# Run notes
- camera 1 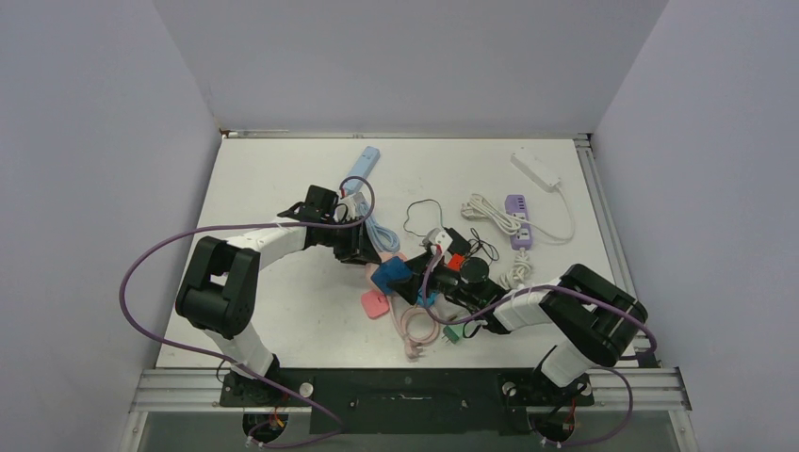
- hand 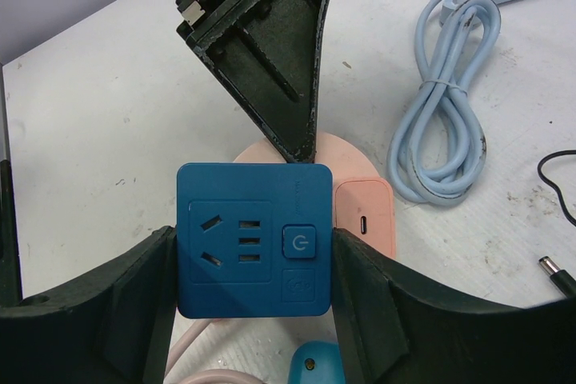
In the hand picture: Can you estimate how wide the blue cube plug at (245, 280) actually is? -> I'd say 2.2 inches.
